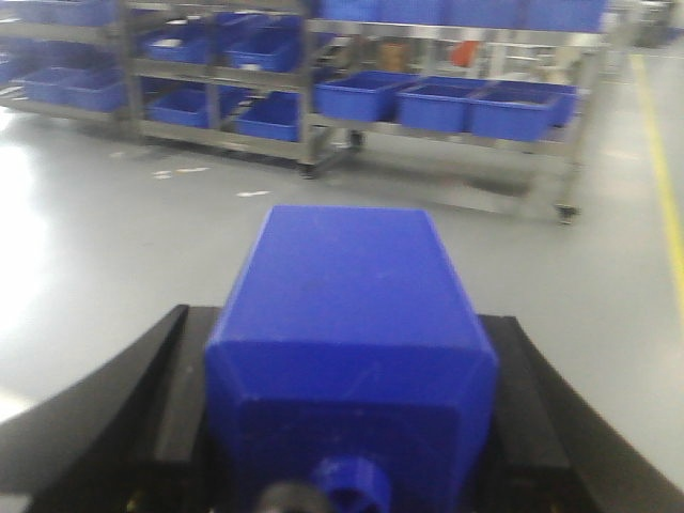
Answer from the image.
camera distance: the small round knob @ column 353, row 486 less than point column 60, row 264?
yep
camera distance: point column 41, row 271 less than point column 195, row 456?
nope
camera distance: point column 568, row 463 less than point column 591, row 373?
yep
